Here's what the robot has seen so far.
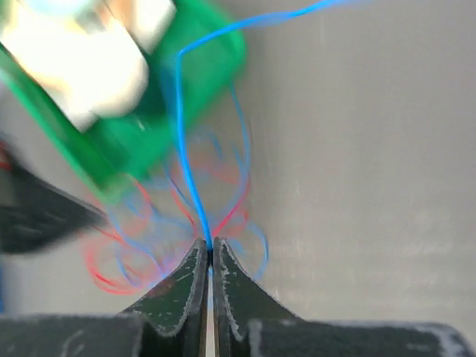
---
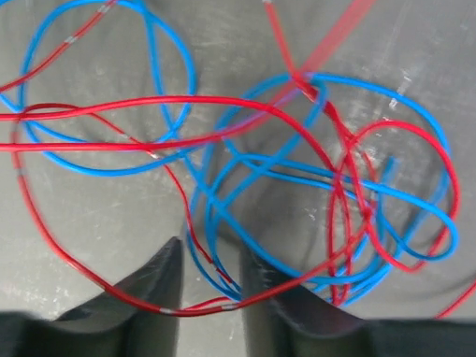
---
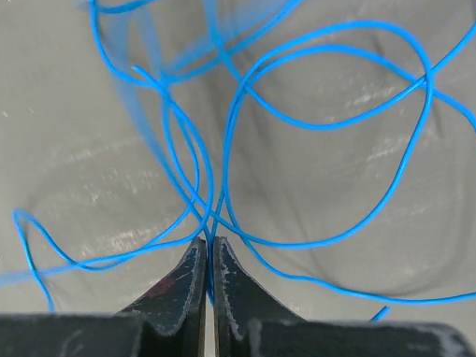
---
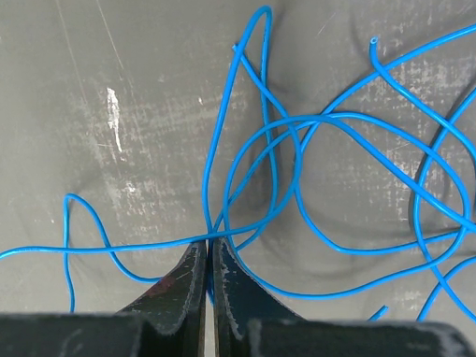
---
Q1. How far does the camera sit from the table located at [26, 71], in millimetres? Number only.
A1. 152

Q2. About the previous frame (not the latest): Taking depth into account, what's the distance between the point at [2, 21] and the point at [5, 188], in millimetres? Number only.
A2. 83

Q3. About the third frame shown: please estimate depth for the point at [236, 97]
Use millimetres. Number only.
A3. 159

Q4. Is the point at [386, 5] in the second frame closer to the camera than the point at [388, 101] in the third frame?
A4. Yes.

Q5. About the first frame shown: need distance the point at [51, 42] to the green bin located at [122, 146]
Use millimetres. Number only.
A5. 185

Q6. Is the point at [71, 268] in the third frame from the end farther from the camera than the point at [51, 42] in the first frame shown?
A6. No.

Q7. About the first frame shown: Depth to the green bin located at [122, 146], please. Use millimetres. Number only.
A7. 488

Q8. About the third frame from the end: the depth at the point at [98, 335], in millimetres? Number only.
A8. 42

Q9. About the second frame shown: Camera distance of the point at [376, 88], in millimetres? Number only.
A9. 125

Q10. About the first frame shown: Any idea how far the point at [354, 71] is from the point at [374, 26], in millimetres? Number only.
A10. 52

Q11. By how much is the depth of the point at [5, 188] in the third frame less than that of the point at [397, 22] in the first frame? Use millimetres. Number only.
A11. 218

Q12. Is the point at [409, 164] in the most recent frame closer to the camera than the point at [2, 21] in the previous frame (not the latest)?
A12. Yes.

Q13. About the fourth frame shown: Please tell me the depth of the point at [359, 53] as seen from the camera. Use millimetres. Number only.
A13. 127

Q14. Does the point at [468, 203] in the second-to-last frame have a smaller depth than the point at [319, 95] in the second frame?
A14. No.

